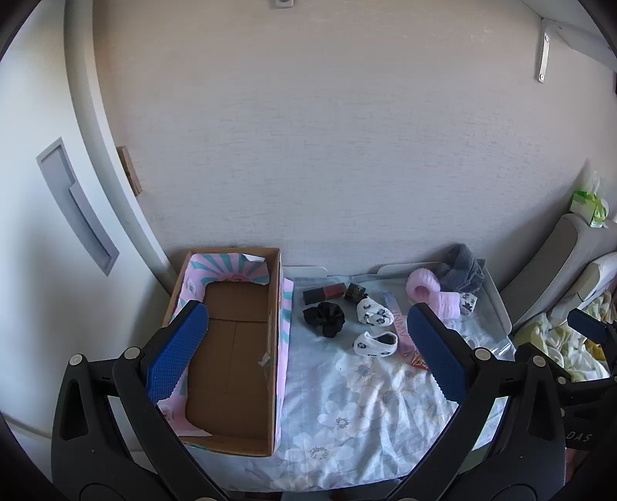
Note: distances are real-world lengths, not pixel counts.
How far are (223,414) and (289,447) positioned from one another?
0.12 metres

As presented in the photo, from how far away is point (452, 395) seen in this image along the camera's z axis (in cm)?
6.1

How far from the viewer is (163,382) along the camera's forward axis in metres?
0.06

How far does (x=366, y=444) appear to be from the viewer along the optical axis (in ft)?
0.91

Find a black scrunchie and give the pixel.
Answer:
(324, 318)

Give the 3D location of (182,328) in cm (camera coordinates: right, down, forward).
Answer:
(-5.1, 3.3, 8.5)

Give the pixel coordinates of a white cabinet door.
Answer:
[50, 231]

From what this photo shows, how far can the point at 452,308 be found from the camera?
1.268 ft

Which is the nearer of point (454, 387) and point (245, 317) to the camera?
point (454, 387)

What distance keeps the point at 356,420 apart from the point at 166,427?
37.2 centimetres

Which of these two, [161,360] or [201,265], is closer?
[161,360]

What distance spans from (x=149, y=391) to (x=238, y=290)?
0.42 meters

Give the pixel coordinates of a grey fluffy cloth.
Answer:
(463,269)

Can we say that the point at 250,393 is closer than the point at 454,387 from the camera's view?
No

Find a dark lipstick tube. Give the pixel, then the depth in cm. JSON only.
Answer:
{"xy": [324, 294], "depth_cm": 46.2}

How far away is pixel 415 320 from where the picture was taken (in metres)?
0.10

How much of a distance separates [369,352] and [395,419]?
13.5cm

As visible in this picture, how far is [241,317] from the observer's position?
0.42m

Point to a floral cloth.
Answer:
[363, 405]

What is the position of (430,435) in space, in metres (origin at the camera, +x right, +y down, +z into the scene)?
(0.213, 0.320, 0.269)

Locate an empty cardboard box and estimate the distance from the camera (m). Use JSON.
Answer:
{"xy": [228, 343], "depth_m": 0.388}

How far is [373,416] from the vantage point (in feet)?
1.00

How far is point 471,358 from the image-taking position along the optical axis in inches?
2.49
